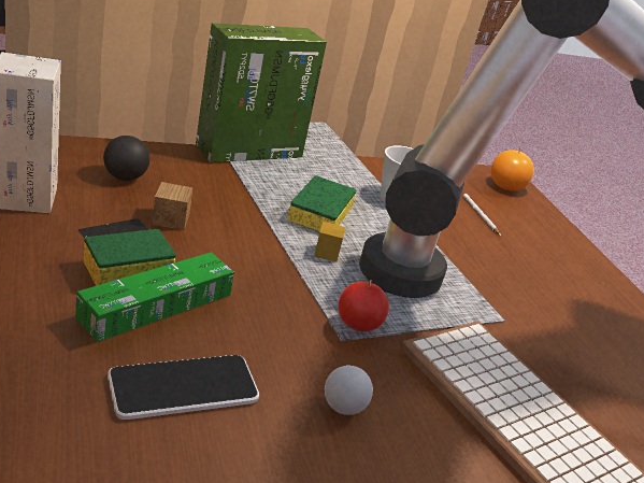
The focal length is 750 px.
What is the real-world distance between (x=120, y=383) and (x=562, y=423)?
48.1 cm

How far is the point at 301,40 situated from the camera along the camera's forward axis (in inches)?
46.56

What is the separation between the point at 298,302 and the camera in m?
0.950

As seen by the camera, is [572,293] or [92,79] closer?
[572,293]

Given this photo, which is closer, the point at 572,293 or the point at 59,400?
the point at 59,400

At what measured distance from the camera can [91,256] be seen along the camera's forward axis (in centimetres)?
89.4

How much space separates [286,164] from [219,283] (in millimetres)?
421

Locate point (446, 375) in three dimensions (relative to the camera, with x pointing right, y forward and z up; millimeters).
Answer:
(144, 860, -155)

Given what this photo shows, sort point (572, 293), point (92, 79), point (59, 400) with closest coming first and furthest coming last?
point (59, 400)
point (572, 293)
point (92, 79)

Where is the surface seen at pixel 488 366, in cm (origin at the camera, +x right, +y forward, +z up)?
(19.9, 89.0, -14.9)

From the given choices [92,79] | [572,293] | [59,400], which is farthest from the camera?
[92,79]

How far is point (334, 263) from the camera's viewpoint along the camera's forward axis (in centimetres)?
104.3

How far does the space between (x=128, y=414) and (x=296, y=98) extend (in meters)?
0.668

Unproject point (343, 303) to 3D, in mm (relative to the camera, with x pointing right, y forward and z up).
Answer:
(26, 899, -75)

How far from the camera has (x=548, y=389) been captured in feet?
2.871

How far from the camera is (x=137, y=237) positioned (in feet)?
3.068

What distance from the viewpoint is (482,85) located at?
87.1 cm

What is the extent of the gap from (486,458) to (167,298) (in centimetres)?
39.2

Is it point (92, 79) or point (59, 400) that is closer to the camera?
point (59, 400)

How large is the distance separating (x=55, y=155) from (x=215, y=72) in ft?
0.958

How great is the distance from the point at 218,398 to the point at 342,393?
0.127m

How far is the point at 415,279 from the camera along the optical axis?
0.988 metres

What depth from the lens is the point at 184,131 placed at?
1.606m
